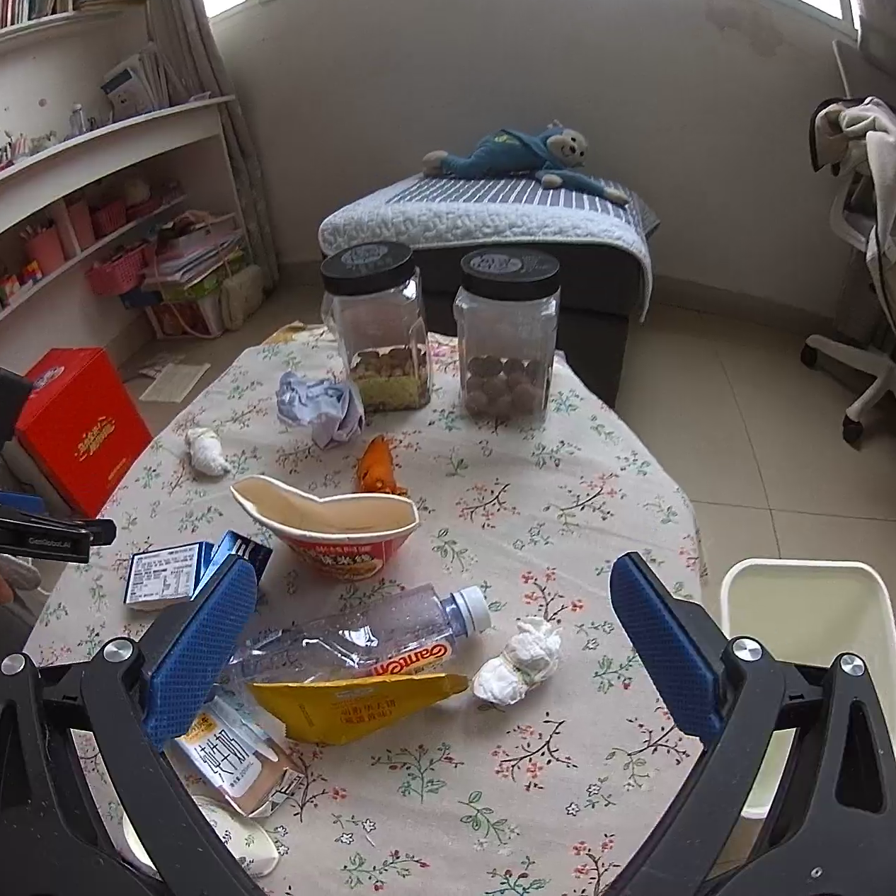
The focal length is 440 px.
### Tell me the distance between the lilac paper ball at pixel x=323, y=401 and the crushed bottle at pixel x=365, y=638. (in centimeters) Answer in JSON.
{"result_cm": 23.6}

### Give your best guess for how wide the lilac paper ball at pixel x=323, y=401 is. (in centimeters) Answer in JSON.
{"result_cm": 8.4}

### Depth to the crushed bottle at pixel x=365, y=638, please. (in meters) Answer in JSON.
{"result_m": 0.251}

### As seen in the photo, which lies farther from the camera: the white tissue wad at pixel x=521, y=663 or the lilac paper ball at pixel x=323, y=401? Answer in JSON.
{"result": "lilac paper ball"}

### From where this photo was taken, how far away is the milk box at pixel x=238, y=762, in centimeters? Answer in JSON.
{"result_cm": 19.8}

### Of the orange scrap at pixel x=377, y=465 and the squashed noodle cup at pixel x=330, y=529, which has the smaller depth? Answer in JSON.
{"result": "squashed noodle cup"}

